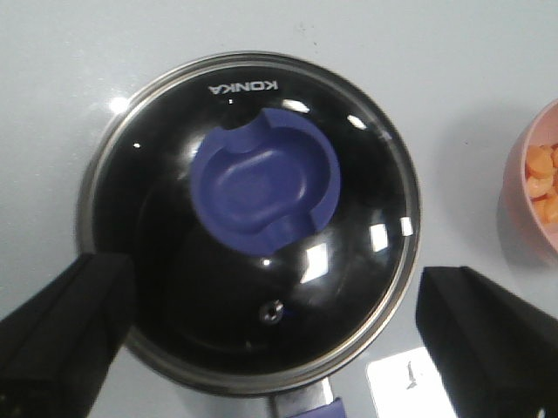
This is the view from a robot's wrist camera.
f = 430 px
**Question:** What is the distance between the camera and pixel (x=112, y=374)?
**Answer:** 0.274 meters.

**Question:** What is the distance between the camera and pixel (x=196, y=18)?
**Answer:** 0.346 meters.

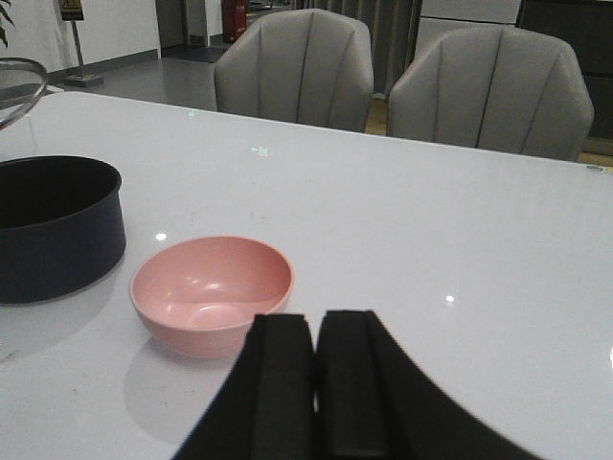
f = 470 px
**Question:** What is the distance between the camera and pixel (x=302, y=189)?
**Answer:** 0.688 meters.

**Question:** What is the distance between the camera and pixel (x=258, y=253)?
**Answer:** 0.445 meters.

